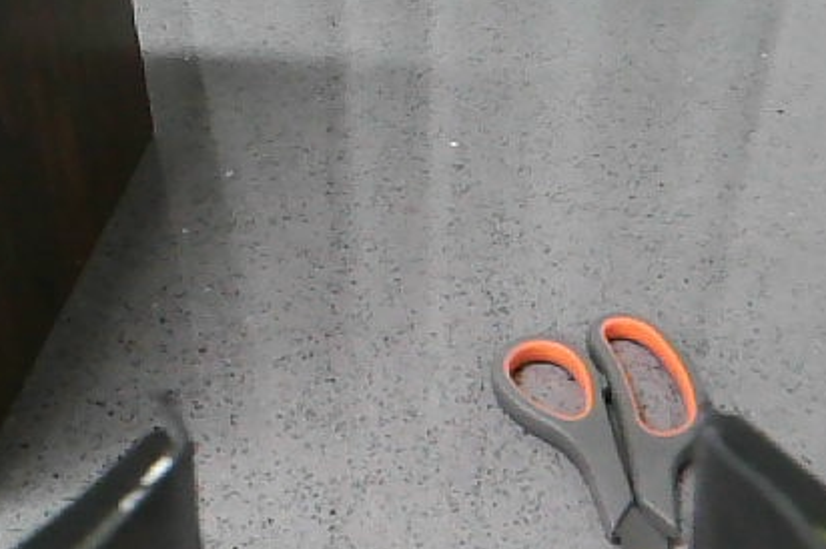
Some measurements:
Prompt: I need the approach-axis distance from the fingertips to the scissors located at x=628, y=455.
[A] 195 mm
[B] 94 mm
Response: [A]

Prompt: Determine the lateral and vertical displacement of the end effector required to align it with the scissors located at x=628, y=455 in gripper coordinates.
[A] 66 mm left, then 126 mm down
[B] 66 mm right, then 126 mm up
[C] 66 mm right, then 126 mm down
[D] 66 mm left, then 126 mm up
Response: [C]

